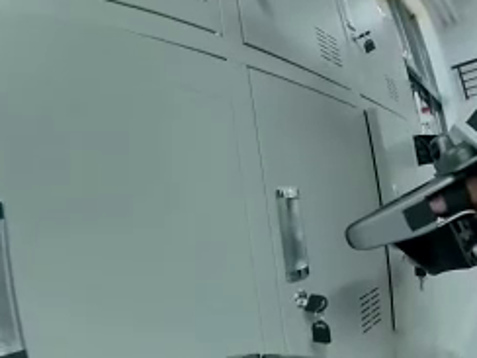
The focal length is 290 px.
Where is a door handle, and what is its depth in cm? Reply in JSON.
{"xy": [286, 198], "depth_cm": 34.9}
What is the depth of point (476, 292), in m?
1.010
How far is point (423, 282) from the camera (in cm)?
65.9
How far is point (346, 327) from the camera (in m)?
0.411
